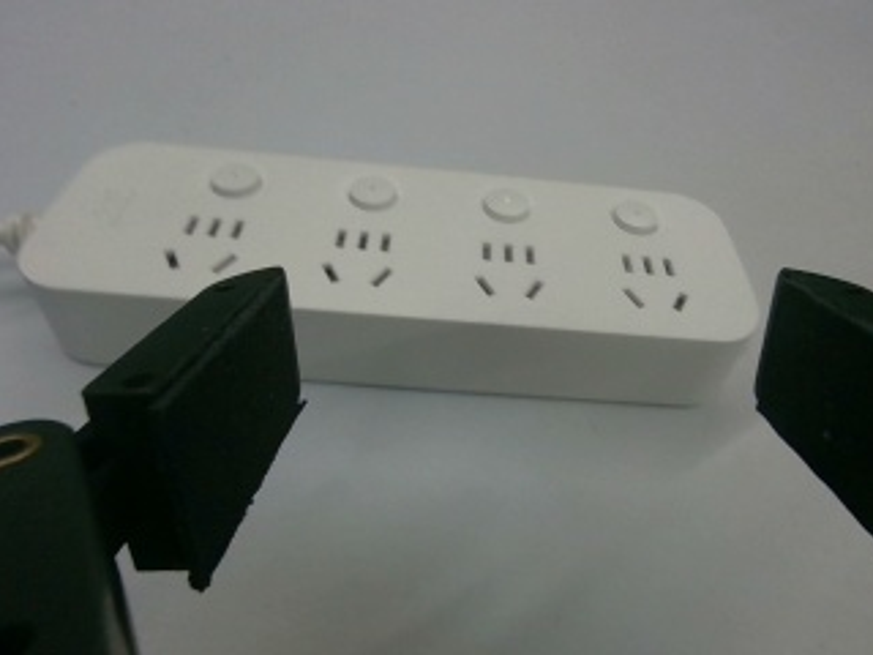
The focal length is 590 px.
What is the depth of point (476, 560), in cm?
14.6
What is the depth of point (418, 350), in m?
0.16
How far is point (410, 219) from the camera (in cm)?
18.1
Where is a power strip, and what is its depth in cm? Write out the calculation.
Position in the image: (484, 282)
Opposite edges: (23, 245), (755, 304)
Span in pixels = √((755 - 23)² + (304 - 245)²) = 734 px
Actual span ≈ 20.2 cm
Depth = focal length × actual span / span in pixels = 590 × 20.2 / 734 = 16.2 cm
